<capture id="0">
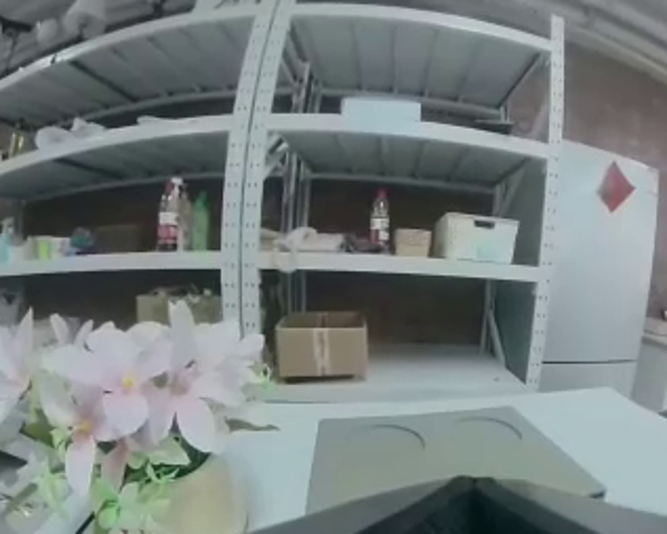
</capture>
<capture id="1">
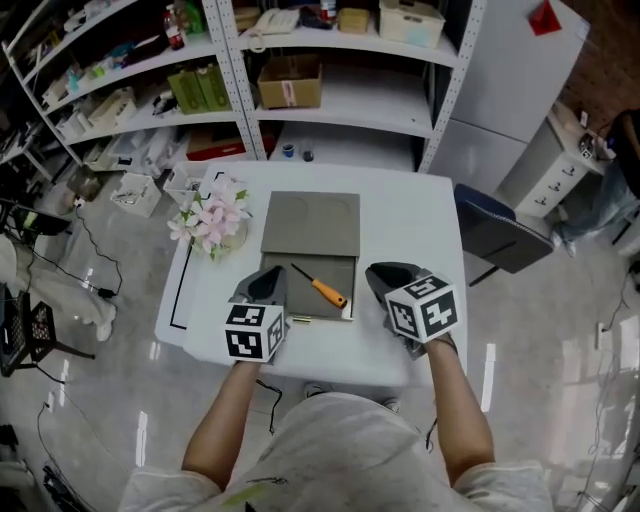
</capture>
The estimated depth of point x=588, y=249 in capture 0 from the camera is 0.91 metres.
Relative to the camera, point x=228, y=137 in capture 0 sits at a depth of 1.12 metres.
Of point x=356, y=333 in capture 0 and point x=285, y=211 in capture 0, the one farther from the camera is point x=285, y=211 in capture 0.
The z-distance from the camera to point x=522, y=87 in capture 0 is 1.50 metres.
